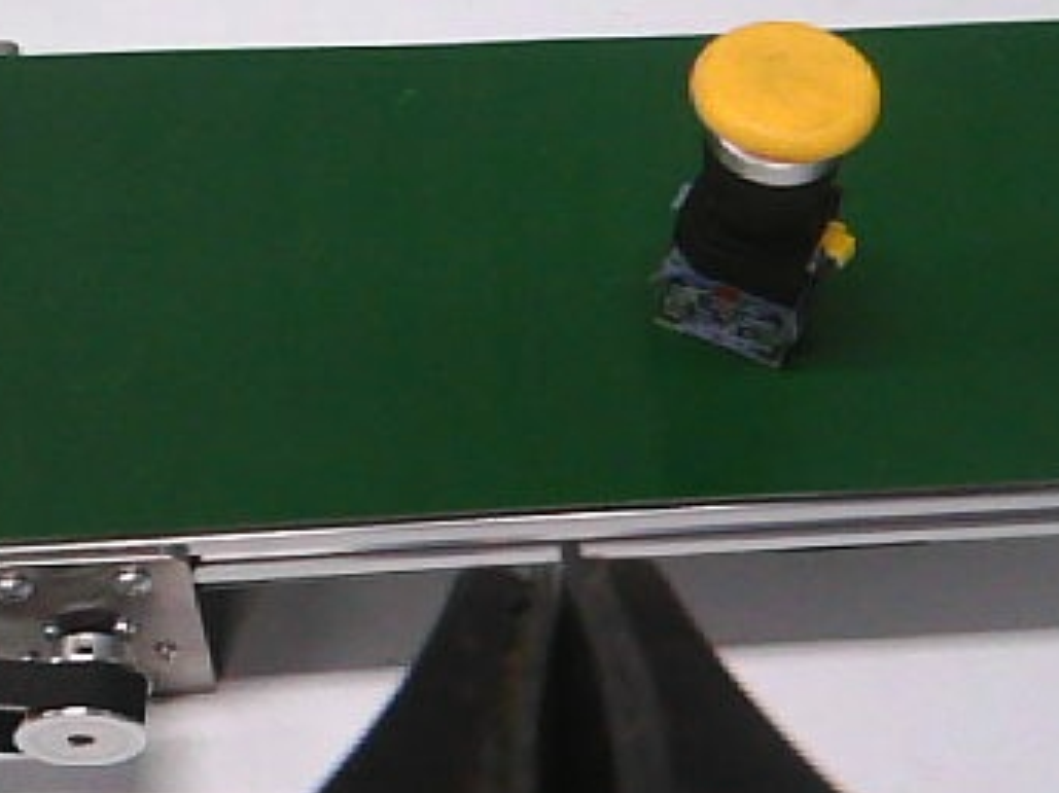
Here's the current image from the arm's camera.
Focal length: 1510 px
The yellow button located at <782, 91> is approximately 3.7 cm in width.
